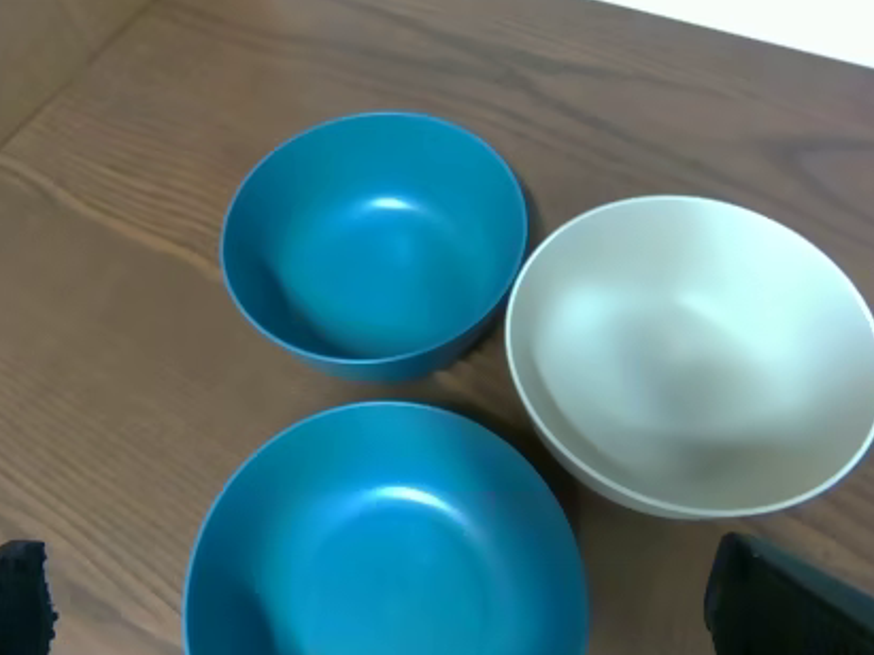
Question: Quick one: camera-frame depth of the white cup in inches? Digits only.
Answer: 15.3

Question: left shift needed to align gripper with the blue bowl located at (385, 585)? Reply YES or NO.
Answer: NO

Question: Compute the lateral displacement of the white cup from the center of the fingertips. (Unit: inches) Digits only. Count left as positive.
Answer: -7.4

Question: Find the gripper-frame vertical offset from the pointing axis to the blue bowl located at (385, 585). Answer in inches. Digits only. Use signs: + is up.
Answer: -7.5

